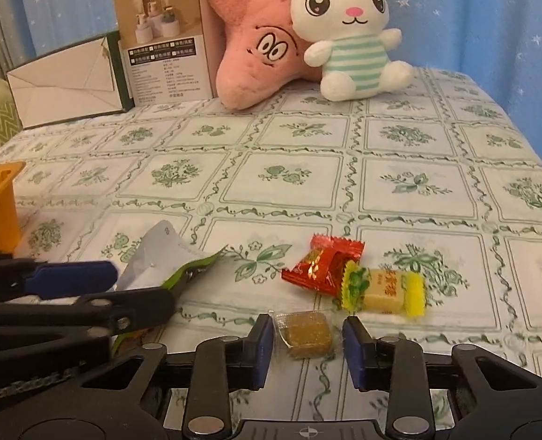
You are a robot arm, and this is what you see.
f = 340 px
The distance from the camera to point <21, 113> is fifty-one centimetres.
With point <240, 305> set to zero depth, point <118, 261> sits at four centimetres.
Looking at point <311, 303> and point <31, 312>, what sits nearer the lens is point <31, 312>.
